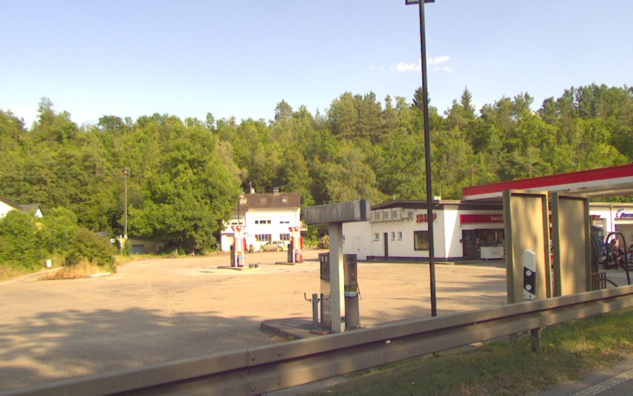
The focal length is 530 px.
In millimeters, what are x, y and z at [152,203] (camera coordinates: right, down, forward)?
(-21096, 709, 67608)

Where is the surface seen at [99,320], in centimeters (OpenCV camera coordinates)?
(-549, 297, 1315)

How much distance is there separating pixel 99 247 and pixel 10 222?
10.6 metres

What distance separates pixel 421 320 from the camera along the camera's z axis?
11962 mm

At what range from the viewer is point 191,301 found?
1680cm

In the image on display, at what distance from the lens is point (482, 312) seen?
1316 centimetres

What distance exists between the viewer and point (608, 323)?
801 cm

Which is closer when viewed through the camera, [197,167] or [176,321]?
[176,321]

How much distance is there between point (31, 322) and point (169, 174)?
5806 centimetres

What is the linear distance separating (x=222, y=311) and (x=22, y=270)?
113ft

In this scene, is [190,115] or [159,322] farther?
[190,115]

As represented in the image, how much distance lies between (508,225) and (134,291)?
16.4m

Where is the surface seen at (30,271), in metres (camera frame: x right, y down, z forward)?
(-23.36, 5.76, 42.51)

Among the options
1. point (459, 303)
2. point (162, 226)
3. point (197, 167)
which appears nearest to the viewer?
point (459, 303)

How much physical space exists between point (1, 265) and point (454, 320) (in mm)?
38913

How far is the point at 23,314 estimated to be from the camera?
14499mm

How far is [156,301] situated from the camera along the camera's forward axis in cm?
1708

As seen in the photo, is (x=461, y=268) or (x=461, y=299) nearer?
(x=461, y=299)

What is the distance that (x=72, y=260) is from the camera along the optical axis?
119 ft

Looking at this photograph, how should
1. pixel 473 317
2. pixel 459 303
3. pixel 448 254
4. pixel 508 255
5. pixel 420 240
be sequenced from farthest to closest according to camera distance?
pixel 420 240 → pixel 448 254 → pixel 459 303 → pixel 473 317 → pixel 508 255

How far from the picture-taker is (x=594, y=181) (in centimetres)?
3036

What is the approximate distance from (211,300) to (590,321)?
11.8m

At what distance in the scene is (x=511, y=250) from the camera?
7702mm
